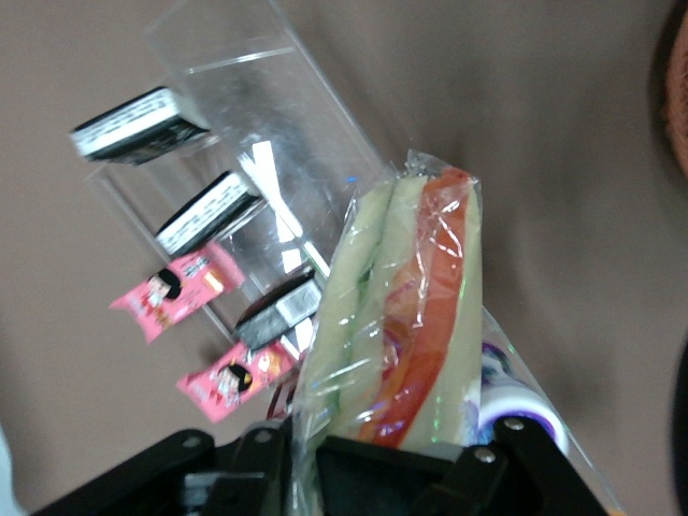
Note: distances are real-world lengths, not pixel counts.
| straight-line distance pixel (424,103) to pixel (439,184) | 26.3 centimetres. |
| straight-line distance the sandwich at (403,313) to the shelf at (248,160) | 17.5 centimetres. |
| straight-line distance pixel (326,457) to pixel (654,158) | 44.4 centimetres. |
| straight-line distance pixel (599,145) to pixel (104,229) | 51.1 centimetres. |
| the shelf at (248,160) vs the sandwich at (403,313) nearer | The sandwich. |
